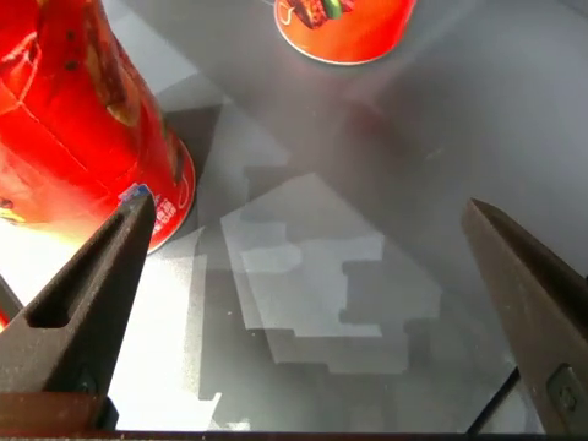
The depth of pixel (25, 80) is eighty millimetres.
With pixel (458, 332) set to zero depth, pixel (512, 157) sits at thirty-one millimetres.
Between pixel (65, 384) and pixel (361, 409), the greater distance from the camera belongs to pixel (361, 409).
